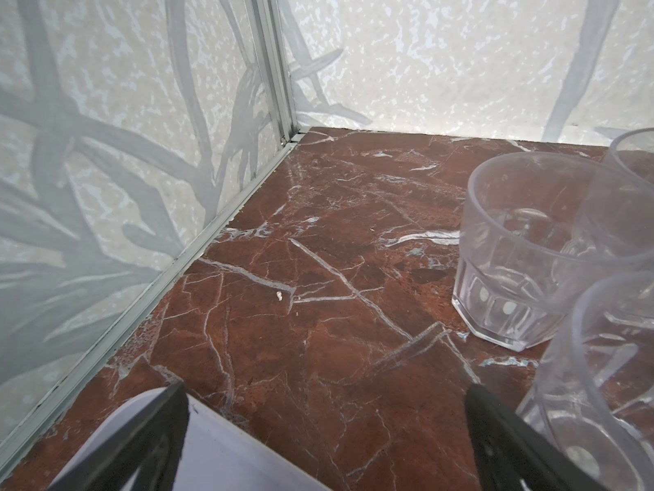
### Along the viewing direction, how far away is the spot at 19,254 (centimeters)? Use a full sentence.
The spot at 19,254 appears at a camera distance of 21.4 cm.

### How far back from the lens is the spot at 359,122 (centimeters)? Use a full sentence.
The scene depth at the spot at 359,122 is 45.0 cm.

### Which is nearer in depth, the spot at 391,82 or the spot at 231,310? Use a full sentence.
Of the spot at 391,82 and the spot at 231,310, the one in front from the camera's view is the spot at 231,310.

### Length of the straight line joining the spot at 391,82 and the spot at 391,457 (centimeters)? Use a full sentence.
The distance from the spot at 391,82 to the spot at 391,457 is 41.3 cm.

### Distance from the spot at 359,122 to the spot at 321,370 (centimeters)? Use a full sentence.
The straight-line distance between the spot at 321,370 and the spot at 359,122 is 38.1 cm.

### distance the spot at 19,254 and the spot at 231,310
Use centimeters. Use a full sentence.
The distance from the spot at 19,254 to the spot at 231,310 is 16.6 cm.

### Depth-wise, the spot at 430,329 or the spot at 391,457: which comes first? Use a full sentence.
Comparing how far the spot at 430,329 and the spot at 391,457 are from the camera, the nearer is the spot at 391,457.

